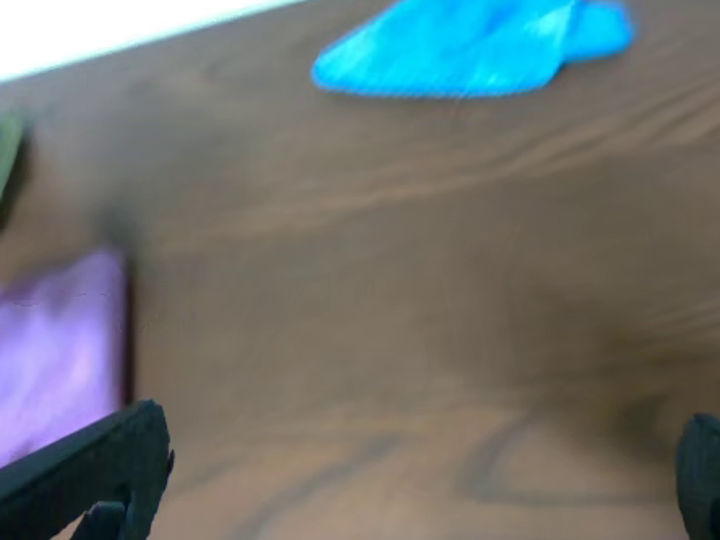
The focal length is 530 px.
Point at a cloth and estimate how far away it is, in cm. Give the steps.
Position in the image: (482, 33)
Edge pixels: (351, 33), (633, 33)
Span in the image = 633 - 351 = 282 px
Actual span ≈ 25.4 cm
Distance = focal length · actual span / span in the image = 530 · 25.4 / 282 = 47.7 cm
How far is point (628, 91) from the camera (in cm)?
43.2
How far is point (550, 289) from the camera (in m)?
0.348
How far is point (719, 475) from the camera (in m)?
0.082
